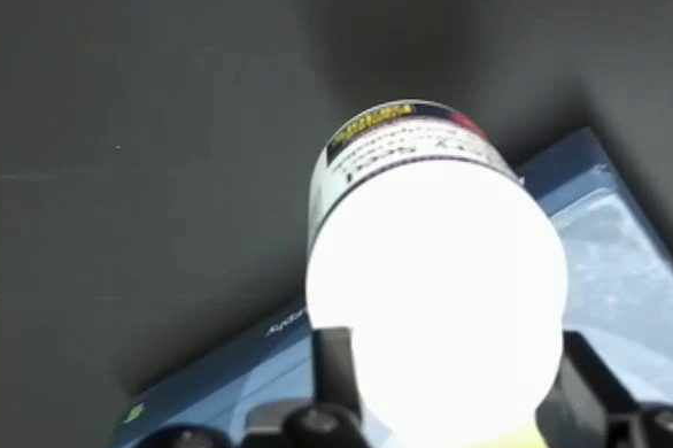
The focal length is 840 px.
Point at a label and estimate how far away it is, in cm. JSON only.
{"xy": [405, 131], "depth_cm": 19.3}
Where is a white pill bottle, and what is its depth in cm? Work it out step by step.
Position in the image: (436, 261)
Edges: (348, 327), (541, 210)
Apparent size = √((541 - 348)² + (327 - 210)²) = 226 px
Real size ≈ 4.4 cm
Distance = focal length × real size / apparent size = 840 × 4.4 / 226 = 16.4 cm
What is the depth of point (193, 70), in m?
0.316
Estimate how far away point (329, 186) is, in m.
0.188
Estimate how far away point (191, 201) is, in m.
0.341
